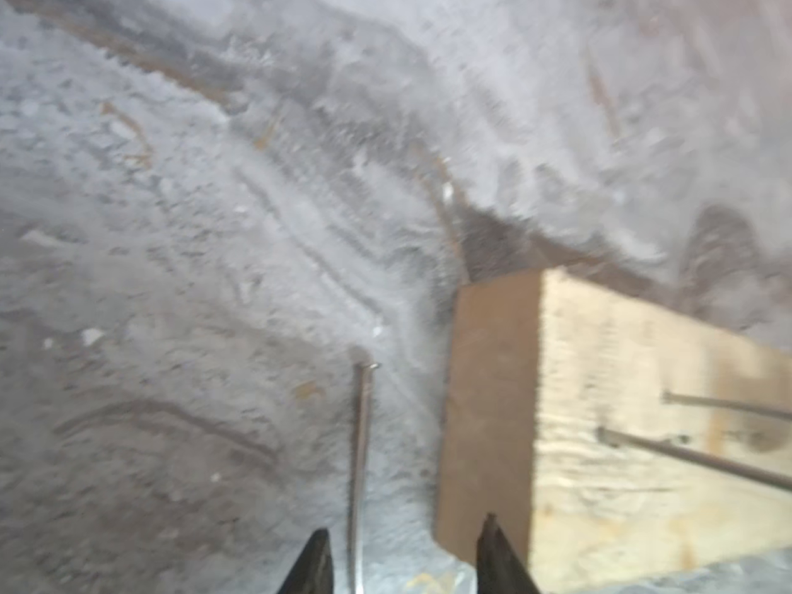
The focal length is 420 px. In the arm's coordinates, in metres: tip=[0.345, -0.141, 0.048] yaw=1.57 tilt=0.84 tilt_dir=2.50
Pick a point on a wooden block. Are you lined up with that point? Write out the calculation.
Wooden block: at (570, 354)
Where the gripper would land if lowered straight down: (349, 510)
Gap right in the picture ≈ 0.045 m
Gap up in the picture ≈ 0.040 m
Picture right, in the arm's axes = (cos(yaw), sin(yaw)) = (cos(1.57), sin(1.57)) = (0.001, 1.000)
Picture up, in the arm's axes = (-sin(yaw), cos(yaw)) = (-1.000, 0.001)
Move = gap right × picture right + gap up × picture up = 0.045 × (0.001, 1.000) + 0.040 × (-1.000, 0.001) = (-0.040, 0.045) m
New position = tip + move = (0.345, -0.141) + (-0.040, 0.045) = (0.305, -0.096) m
Distance to move = √((-0.040)² + 0.045²) = 0.060 m
Lined up (within 0.02 m)? 0.060 ≥ 0.02, so no
